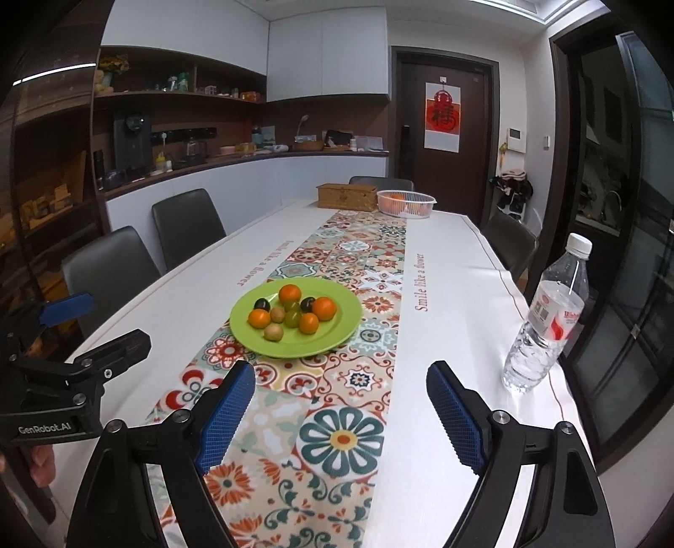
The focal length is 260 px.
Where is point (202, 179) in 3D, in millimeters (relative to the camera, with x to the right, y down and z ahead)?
(-760, -609, 1189)

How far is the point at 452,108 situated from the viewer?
1.787m

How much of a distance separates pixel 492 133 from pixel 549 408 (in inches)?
92.06

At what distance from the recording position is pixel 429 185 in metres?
2.228

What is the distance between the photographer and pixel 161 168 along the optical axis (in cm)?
117.4

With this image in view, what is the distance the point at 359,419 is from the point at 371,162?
77.30 inches

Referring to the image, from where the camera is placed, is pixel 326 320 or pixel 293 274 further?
pixel 293 274

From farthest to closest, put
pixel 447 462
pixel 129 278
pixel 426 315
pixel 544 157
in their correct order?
pixel 544 157 → pixel 129 278 → pixel 426 315 → pixel 447 462

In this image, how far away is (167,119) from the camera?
114.5 cm

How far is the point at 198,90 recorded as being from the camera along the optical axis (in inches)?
48.62

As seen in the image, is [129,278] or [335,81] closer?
[129,278]

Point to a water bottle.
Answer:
(548,321)

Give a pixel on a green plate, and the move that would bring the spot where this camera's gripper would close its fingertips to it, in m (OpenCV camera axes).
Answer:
(339, 333), offset (-0.004, 0.027, 0.250)

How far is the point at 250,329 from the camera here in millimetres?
388

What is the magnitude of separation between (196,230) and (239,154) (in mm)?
1018

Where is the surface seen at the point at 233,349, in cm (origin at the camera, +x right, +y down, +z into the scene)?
(-16.6, 9.0, 36.8)

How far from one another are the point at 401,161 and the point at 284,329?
89.69 inches

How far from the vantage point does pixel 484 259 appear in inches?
26.41

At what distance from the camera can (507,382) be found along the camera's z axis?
293 millimetres
